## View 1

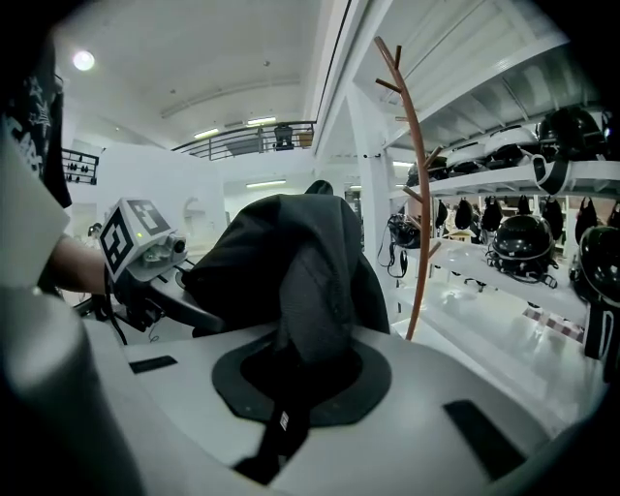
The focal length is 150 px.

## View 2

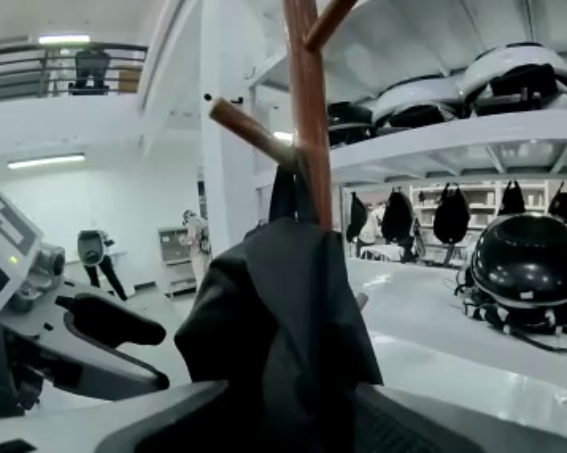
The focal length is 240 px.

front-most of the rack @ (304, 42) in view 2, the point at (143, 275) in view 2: The rack @ (304, 42) in view 2
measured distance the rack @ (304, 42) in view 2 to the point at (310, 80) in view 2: 0.04m
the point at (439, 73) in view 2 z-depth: 0.87m
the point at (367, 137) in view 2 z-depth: 0.78m
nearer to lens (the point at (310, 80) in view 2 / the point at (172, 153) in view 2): The point at (310, 80) in view 2
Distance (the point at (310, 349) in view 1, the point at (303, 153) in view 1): 4.34m
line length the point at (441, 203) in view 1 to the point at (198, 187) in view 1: 3.16m
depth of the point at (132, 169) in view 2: 3.85m
